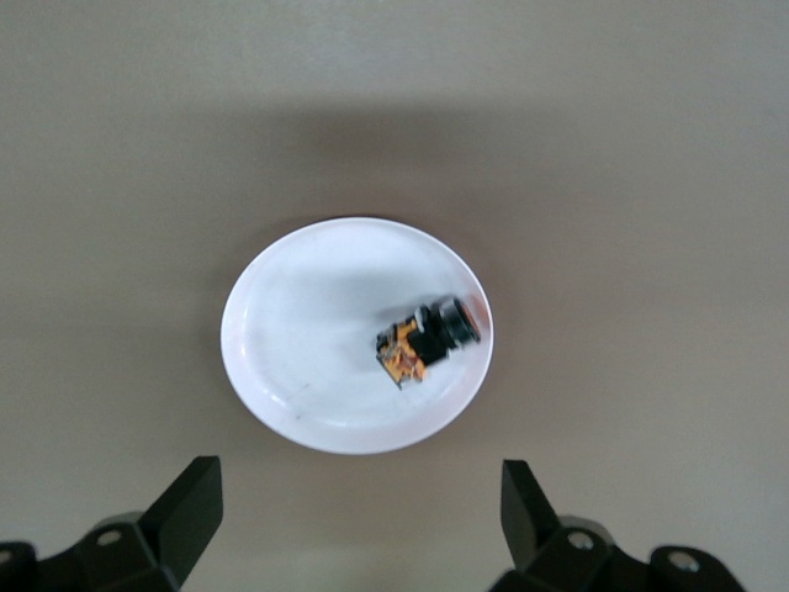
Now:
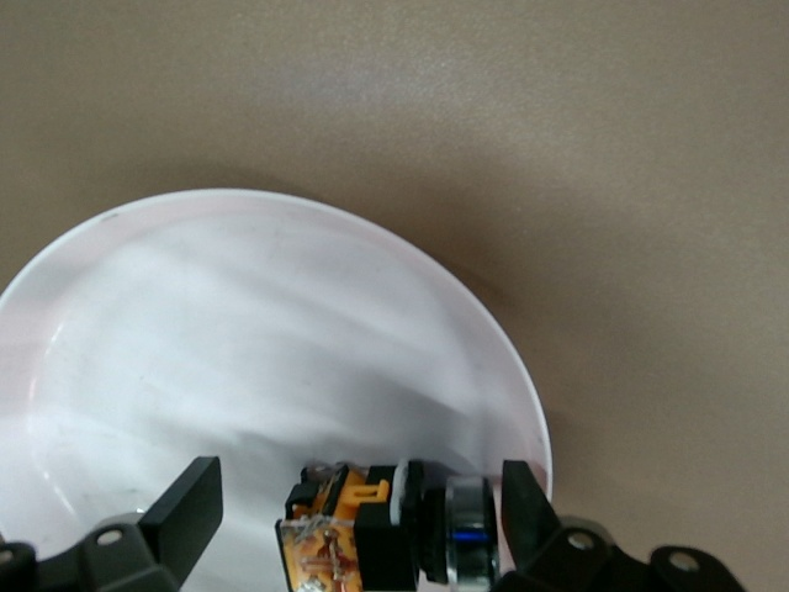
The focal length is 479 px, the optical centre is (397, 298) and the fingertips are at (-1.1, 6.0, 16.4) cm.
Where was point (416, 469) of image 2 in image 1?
[424, 309]
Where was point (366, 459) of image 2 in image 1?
[401, 316]
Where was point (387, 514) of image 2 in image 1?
[418, 330]
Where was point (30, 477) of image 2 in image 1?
[262, 396]
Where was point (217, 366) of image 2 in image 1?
[317, 310]
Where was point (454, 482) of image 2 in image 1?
[442, 307]
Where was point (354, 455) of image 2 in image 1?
[395, 318]
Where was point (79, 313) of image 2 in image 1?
[248, 316]
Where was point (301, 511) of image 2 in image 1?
[384, 348]
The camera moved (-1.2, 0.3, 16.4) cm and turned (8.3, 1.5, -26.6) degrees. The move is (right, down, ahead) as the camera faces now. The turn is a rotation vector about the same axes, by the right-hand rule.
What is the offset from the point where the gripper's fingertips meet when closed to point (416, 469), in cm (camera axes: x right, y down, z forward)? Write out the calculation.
In image 1: (424, 309)
Lens distortion: small
Corrected for the turn = (424, 309) rotated by (-8.3, -1.5, 26.6) degrees = (388, 385)
Parallax in y = 385 − 469 = -84 px
Pixels from centre = 385 − 298 = 87 px
Depth = (focal length × move down − pixels from centre × move ahead) ÷ parallax = (479 × 0.3 − 87 × 16.4) ÷ (-84) = (143.7 − 1426.8) ÷ (-84) = -1283.1 ÷ (-84) = 15.3 cm
Right of the camera = (x − centre x) × depth ÷ focal length = (416 − 397) × 15.3 ÷ 479 = 0.6 cm
Down from the camera = (y − centre y) × depth ÷ focal length = (469 − 298) × 15.3 ÷ 479 = 5.5 cm
From the fingertips = (right, down, depth) − fingertips = (0.6, 5.5, 15.3) − (-1.1, 6.0, 16.4) = (1.7, -0.5, -1.1) cm
If I closed now, would that point be between the fingertips? yes
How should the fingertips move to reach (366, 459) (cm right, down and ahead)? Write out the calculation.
In image 1: (401, 316)
Lens distortion: small
Corrected for the turn = (401, 316) rotated by (-8.3, -1.5, 26.6) degrees = (364, 381)
Parallax in y = 381 − 459 = -78 px
Pixels from centre = 381 − 298 = 83 px
Depth = (focal length × move down − pixels from centre × move ahead) ÷ parallax = (479 × 0.3 − 83 × 16.4) ÷ (-78) = (143.7 − 1361.2) ÷ (-78) = -1217.5 ÷ (-78) = 15.6 cm
Right of the camera = (x − centre x) × depth ÷ focal length = (366 − 397) × 15.6 ÷ 479 = -1.0 cm
Down from the camera = (y − centre y) × depth ÷ focal length = (459 − 298) × 15.6 ÷ 479 = 5.2 cm
From the fingertips = (right, down, depth) − fingertips = (-1.0, 5.2, 15.6) − (-1.1, 6.0, 16.4) = (0.1, -0.8, -0.8) cm
If I closed now, would that point be between the fingertips? yes
